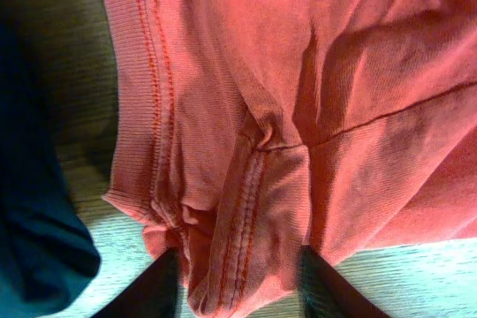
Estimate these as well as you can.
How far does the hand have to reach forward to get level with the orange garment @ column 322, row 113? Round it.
Around 5 centimeters.
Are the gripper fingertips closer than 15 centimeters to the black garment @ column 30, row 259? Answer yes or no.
Yes.
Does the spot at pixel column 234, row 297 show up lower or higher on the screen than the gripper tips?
Lower.
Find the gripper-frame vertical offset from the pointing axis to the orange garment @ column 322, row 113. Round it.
Up by 4 centimeters.
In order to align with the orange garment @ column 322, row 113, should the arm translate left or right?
Right.
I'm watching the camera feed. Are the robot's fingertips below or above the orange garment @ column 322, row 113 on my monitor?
Below.
